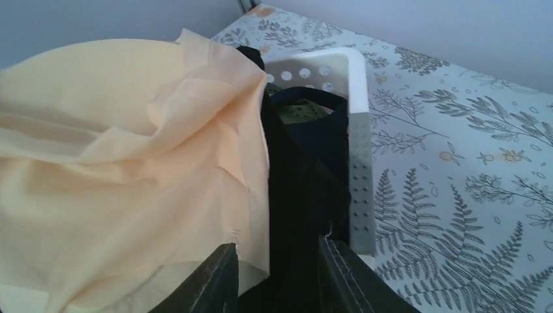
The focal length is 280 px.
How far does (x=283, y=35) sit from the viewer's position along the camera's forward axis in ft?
1.269

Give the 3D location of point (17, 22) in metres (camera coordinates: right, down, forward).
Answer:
(-0.317, -0.166, 0.338)

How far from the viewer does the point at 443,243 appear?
18.3 cm

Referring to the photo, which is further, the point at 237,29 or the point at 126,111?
the point at 237,29

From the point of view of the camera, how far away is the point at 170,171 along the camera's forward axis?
11.6 centimetres

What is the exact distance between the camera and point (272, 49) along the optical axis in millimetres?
374

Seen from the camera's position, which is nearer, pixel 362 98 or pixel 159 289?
pixel 159 289

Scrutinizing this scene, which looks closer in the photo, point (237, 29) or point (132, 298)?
point (132, 298)

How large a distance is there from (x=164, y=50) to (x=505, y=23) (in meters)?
0.251

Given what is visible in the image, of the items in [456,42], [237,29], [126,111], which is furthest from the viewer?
[237,29]

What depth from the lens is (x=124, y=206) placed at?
0.386 ft

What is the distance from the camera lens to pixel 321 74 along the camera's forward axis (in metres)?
0.211

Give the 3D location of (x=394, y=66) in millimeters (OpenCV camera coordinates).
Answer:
(121, -96, 289)

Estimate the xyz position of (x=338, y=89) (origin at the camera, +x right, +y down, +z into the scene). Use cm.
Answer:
(4.6, -5.3, 21.2)

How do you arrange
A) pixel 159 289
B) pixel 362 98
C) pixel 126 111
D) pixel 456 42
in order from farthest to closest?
pixel 456 42 → pixel 362 98 → pixel 126 111 → pixel 159 289

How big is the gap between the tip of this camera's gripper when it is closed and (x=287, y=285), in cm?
1.9

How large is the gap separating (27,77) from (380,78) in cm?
27.9

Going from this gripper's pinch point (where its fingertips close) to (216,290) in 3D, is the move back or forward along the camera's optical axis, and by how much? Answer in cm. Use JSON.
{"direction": "back", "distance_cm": 2.7}

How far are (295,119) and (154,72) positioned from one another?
98 mm

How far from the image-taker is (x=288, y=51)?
36.1cm

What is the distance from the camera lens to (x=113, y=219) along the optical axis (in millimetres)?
117

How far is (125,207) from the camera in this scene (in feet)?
0.385

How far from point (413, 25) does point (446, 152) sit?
0.143m

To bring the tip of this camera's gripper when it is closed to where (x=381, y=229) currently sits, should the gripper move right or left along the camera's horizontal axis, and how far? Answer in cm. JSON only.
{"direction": "right", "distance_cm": 7.2}

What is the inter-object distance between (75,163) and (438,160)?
237 millimetres

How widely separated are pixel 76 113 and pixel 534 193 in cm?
28.0

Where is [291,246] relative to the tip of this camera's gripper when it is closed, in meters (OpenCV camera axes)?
(0.004, 0.000, 0.014)
